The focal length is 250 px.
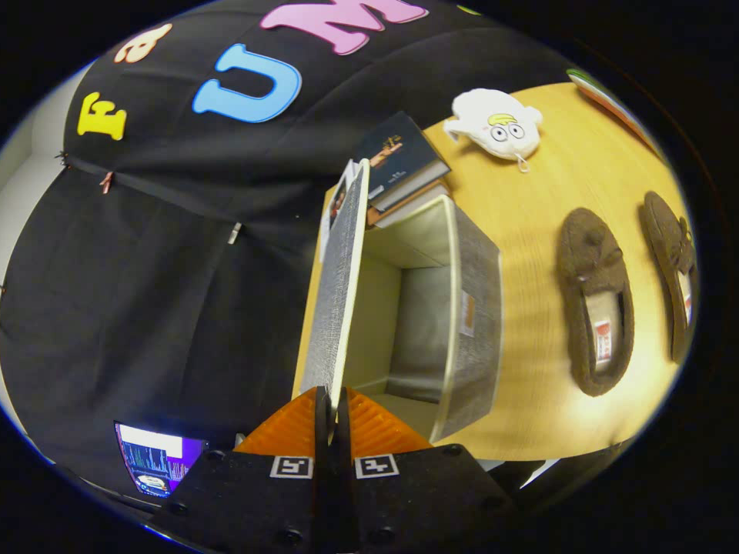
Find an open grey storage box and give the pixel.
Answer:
(450, 308)

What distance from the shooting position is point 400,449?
7.5cm

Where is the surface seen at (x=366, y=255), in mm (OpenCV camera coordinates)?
(-5, -41, 406)

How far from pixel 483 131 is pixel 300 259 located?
100.7cm

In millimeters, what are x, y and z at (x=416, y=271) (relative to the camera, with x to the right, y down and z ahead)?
(84, -12, 449)

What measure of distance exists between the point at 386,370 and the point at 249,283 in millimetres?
794

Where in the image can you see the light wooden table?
(550, 385)

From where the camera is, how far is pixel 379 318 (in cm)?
41.7

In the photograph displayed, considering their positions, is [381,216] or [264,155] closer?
[381,216]

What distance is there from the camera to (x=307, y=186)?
0.886 metres

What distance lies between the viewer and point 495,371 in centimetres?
28.1

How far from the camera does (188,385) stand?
2.318 feet

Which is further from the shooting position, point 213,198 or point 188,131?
point 213,198

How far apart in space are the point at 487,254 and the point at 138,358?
1105 mm

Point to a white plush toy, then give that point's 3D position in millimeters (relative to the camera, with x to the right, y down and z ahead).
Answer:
(498,124), at (228, -291, 303)

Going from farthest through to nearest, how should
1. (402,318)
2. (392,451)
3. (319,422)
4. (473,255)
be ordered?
(402,318) > (473,255) > (319,422) > (392,451)

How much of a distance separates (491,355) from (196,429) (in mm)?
1118

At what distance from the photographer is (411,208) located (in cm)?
43.8

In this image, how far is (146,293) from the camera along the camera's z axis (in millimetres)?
669

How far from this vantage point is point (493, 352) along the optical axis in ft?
0.902
